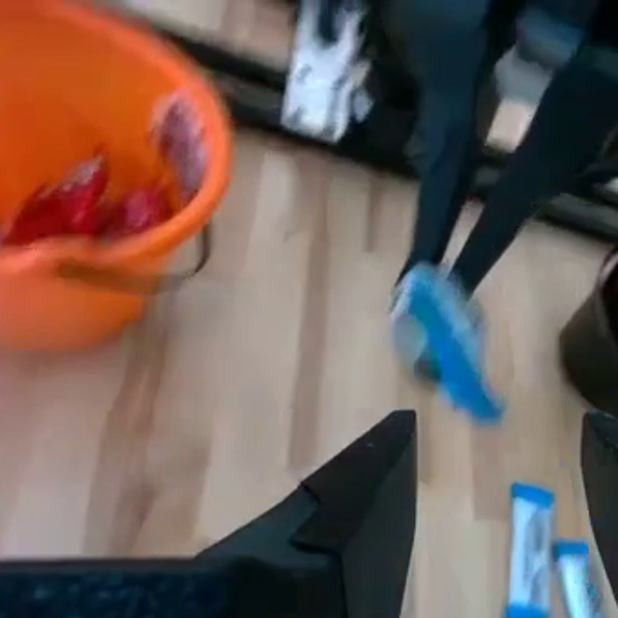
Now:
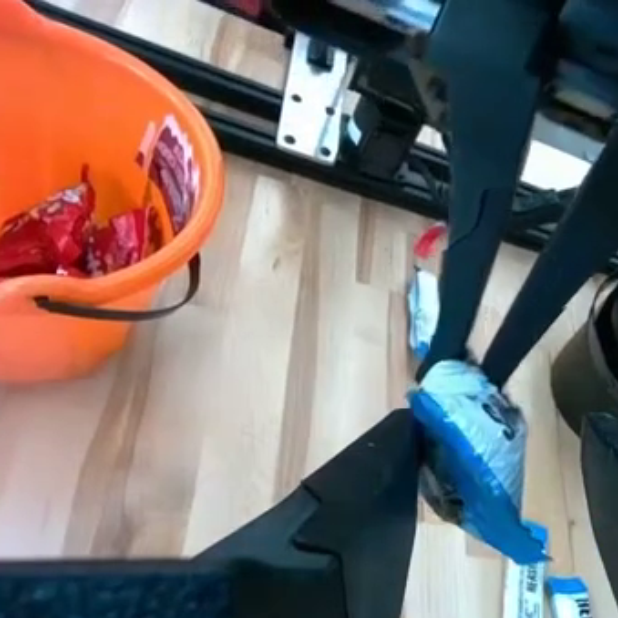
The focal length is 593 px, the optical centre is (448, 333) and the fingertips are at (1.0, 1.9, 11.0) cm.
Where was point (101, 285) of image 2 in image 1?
[116, 253]
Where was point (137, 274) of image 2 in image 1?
[150, 242]
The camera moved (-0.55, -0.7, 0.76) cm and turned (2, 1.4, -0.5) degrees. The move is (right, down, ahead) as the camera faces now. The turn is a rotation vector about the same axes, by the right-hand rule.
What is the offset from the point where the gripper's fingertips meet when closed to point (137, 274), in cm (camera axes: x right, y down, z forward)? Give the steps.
In image 1: (150, 242)
Lens distortion: small
Corrected for the turn = (150, 242) rotated by (-2, -1.4, 0.5) degrees = (134, 259)
Parallax in y = 259 - 274 = -15 px
Pixels from centre = 259 - 333 = -74 px
Depth = (focal length × move down - pixels from centre × move ahead) / parallax = (593 × (-0.7) - (-74) × 0.76) / (-15) = (-415.1 - (-56.24)) / (-15) = -358.86 / (-15) = 23.9 cm
Right of the camera = (x - centre x) × depth / focal length = (137 - 448) × 23.9 / 593 = -12.5 cm
Down from the camera = (y - centre y) × depth / focal length = (274 - 333) × 23.9 / 593 = -2.4 cm
Offset = (right, down, depth) - fingertips = (-12.5, -2.4, 23.9) - (1.0, 1.9, 11.0) = (-13.5, -4.3, 12.9) cm
Would closing now pinch that exact spot? no
